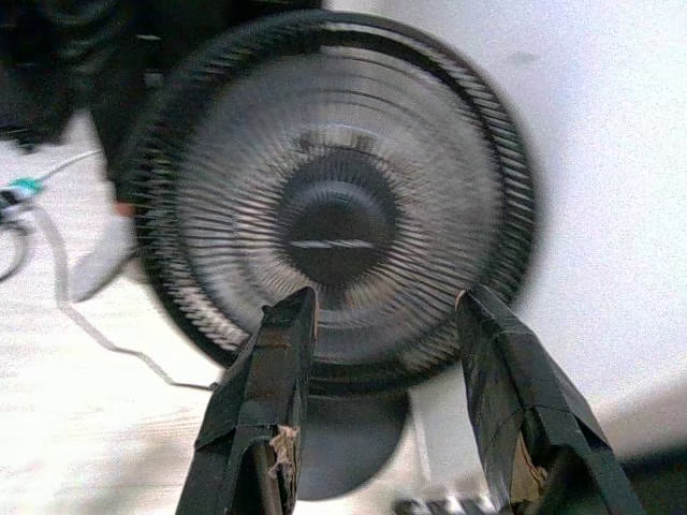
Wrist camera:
[INFO] 3D distance between the surface at (545, 391) and the surface at (260, 396) (mm): 46
[INFO] the surface at (471, 192) camera depth (mm): 338
[INFO] distance from the surface at (170, 261) to the surface at (471, 192) (mm): 253
[INFO] depth at the surface at (545, 391) (mm): 70
[INFO] the surface at (170, 261) observed depth (mm): 366
[INFO] the surface at (184, 159) camera depth (mm): 339
